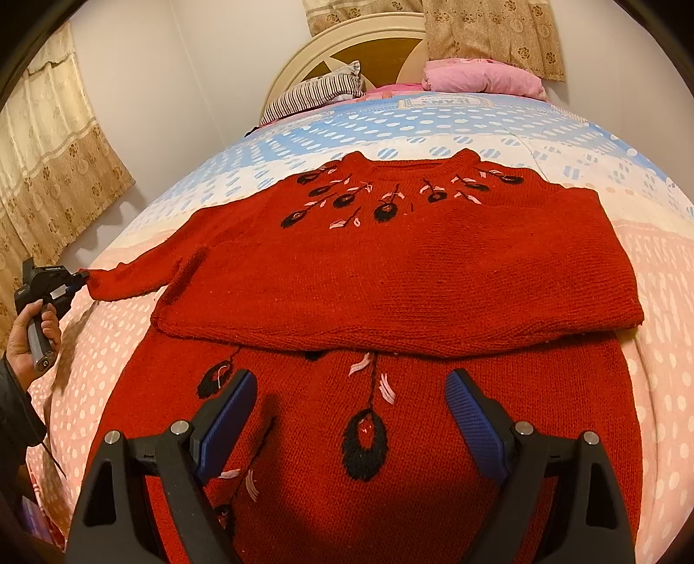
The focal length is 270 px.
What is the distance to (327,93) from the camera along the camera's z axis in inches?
43.90

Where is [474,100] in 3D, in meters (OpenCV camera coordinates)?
(0.395, -0.629, 0.602)

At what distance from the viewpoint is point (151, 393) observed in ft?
0.45

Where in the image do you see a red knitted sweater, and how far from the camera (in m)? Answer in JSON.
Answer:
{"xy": [390, 270], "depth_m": 0.151}

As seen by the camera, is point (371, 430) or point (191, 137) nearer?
point (371, 430)

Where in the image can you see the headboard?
(347, 40)

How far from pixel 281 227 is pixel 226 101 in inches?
85.16

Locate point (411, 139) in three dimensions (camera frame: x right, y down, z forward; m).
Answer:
(0.095, -0.246, 0.351)

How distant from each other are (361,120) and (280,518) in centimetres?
72.8

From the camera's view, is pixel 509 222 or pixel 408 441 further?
pixel 509 222

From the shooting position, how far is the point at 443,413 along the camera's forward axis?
95 mm

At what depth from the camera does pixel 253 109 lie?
5.048 feet

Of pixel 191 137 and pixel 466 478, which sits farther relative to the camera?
pixel 191 137

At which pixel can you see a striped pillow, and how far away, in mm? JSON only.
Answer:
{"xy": [318, 93], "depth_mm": 1125}

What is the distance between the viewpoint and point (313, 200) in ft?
0.88

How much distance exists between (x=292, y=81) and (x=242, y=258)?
1.79 meters

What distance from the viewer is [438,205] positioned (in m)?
0.18

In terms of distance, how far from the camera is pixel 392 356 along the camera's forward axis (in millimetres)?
118

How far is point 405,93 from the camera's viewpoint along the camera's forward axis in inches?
33.83

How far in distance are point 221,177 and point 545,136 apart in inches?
25.72
